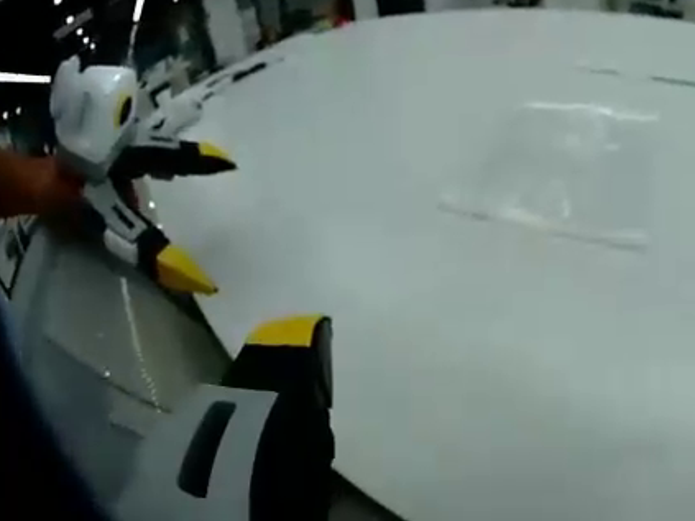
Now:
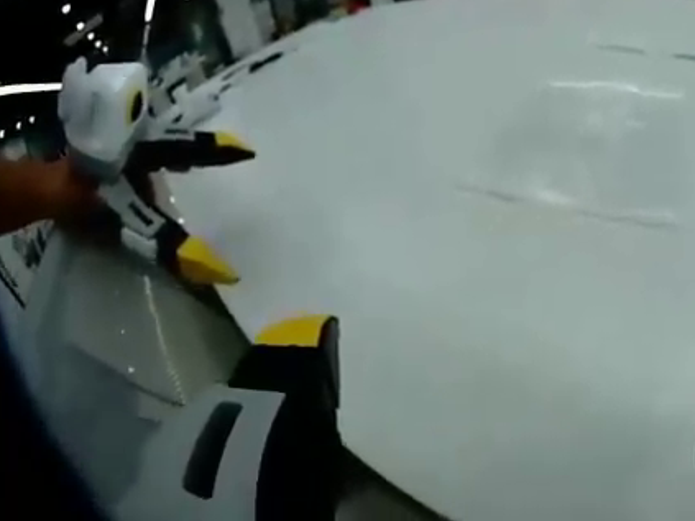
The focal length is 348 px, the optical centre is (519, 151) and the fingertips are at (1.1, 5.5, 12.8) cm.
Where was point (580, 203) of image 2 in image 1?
[557, 223]
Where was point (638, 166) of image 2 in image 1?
[613, 188]
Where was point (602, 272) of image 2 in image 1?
[578, 290]
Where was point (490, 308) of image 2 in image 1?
[468, 324]
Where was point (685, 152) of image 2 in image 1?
[661, 173]
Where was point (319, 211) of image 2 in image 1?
[299, 224]
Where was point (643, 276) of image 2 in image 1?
[619, 295]
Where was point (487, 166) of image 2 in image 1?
[465, 185]
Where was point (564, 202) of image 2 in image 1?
[541, 223]
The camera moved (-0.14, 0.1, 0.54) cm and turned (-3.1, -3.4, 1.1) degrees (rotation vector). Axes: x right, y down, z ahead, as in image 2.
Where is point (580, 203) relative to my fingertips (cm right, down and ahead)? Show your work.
Match in image 1: (557, 223)
Lens distortion: small
Without the rotation = (557, 223) rotated by (3.1, 3.4, -1.1) degrees = (579, 203)
Shift in x = 579 - 580 = -1 px, too small to triangulate
Depth by eye ≈ 24.9 cm
Right of the camera ≈ 4.5 cm
Down from the camera ≈ 3.8 cm
Offset = (right, down, depth) - fingertips = (4.5, 3.8, 24.9) - (1.1, 5.5, 12.8) = (3.4, -1.7, 12.1) cm
If I closed now, would that point be between the fingertips? no
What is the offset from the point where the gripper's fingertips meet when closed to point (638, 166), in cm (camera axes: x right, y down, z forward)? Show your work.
Match in image 1: (613, 188)
Lens distortion: small
Without the rotation = (613, 188) rotated by (3.1, 3.4, -1.1) degrees = (636, 168)
Shift in x = 636 - 638 = -2 px, too small to triangulate
Depth by eye ≈ 27.7 cm
Right of the camera ≈ 9.9 cm
Down from the camera ≈ 1.3 cm
Offset = (right, down, depth) - fingertips = (9.9, 1.3, 27.7) - (1.1, 5.5, 12.8) = (8.8, -4.2, 14.9) cm
If I closed now, would that point be between the fingertips? no
